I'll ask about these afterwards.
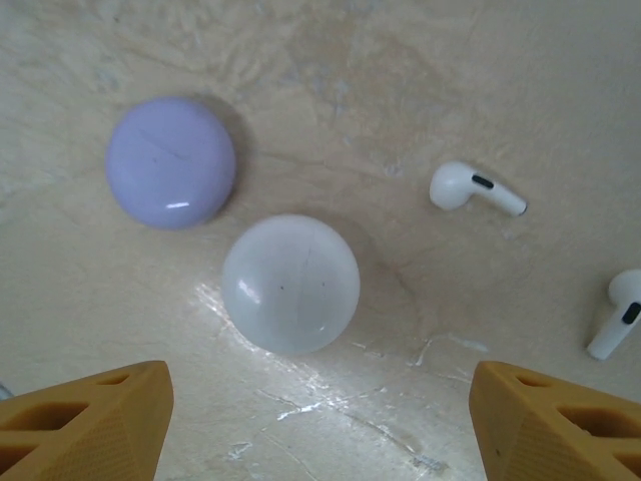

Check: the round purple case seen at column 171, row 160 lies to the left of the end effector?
yes
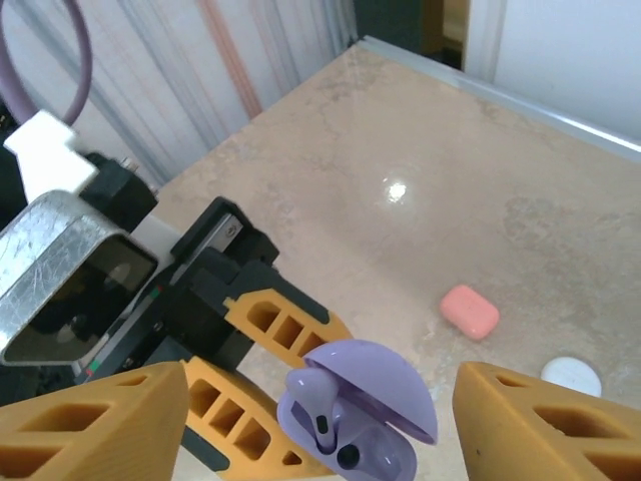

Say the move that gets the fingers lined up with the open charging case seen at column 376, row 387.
right: 1.6 cm / down: 2.0 cm
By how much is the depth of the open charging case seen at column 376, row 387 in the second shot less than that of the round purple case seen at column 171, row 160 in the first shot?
2.3 cm
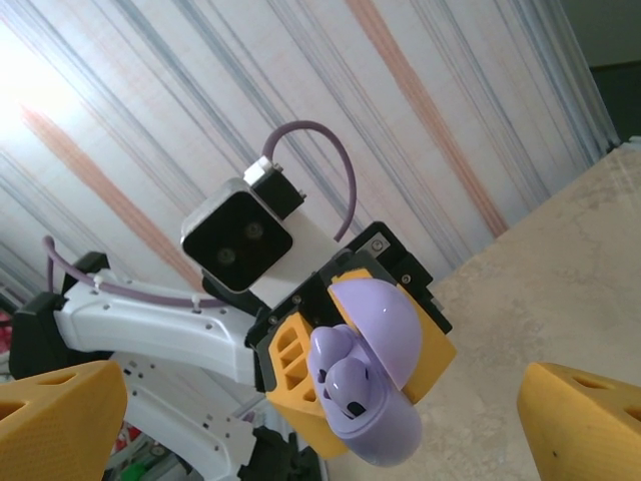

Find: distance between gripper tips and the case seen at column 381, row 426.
2.3 cm
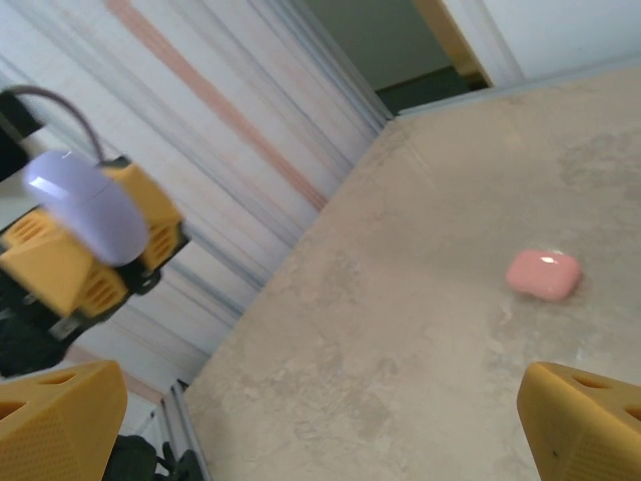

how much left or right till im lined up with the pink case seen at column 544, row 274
right: 19.9 cm
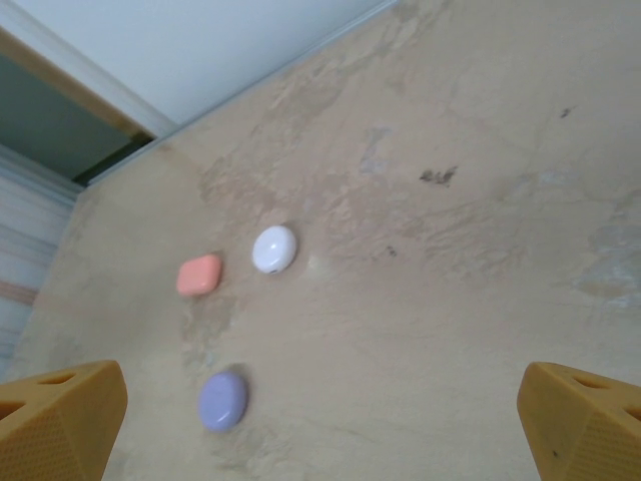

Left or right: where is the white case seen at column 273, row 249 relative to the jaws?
left
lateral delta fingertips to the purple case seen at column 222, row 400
left: 8.5 cm
